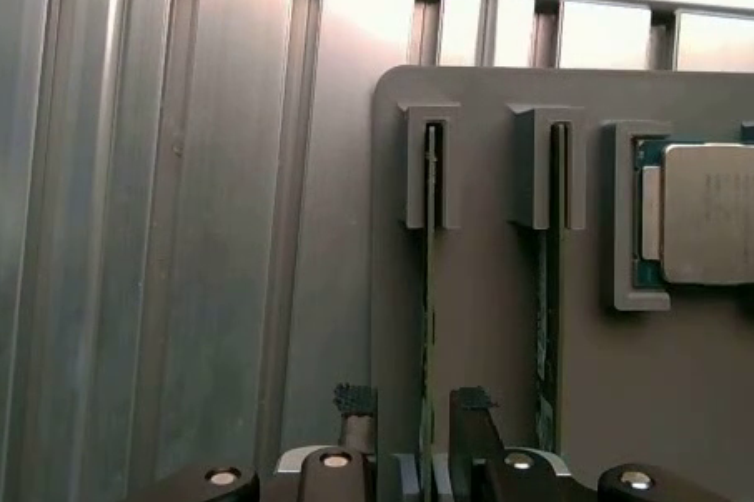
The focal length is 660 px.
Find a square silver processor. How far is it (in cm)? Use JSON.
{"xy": [723, 188], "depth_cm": 19.7}
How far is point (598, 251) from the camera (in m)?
0.209
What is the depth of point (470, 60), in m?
0.218
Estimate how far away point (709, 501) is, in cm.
9.5
